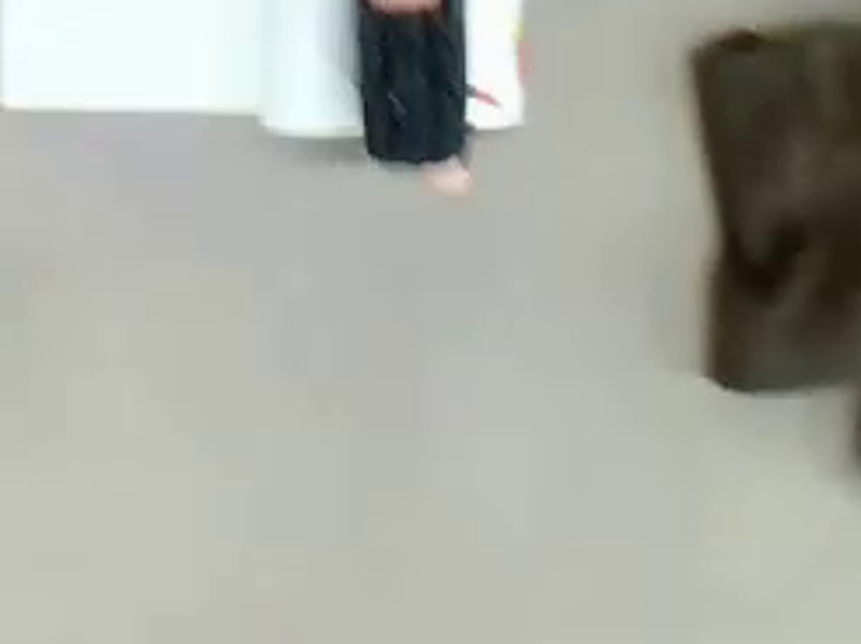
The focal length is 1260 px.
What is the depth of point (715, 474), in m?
0.58
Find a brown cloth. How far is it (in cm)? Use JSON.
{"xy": [806, 103], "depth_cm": 51.4}
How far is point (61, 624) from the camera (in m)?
0.39
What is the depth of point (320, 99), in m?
0.30
